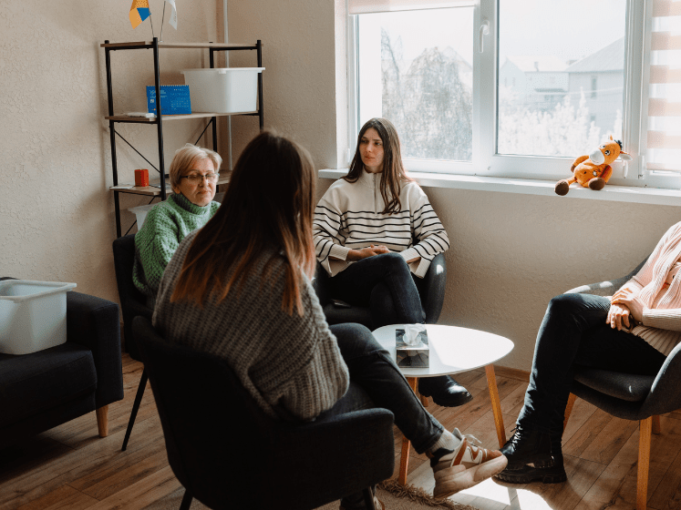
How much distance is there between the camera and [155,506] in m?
2.36

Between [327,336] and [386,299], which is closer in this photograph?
[327,336]

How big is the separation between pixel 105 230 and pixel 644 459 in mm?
2683

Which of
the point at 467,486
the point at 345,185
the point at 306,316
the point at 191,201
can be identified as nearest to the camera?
the point at 306,316

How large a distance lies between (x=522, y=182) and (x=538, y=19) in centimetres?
72

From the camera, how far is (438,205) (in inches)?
140

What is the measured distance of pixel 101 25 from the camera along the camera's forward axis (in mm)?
3576

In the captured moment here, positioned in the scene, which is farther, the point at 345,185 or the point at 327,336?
the point at 345,185

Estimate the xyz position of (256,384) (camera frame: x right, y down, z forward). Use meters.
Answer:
(-0.19, 0.29, 1.66)

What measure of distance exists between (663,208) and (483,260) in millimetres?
840

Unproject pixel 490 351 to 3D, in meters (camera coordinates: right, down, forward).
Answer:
(0.50, 0.32, 2.48)

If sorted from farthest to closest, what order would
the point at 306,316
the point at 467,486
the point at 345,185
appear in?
the point at 345,185 → the point at 467,486 → the point at 306,316

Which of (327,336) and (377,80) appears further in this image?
(377,80)

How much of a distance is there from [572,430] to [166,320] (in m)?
1.84

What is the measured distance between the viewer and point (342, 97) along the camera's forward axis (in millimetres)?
3900

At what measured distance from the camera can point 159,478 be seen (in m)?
2.55

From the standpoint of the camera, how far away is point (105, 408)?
9.32 feet

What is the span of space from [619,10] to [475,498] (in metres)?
2.06

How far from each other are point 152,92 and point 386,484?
213 cm

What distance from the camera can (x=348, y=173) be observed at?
11.6ft

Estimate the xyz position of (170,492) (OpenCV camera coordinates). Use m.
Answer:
(-0.56, 0.79, 2.45)

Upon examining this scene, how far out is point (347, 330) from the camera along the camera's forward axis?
2.10m

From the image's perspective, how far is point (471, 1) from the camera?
3.43m
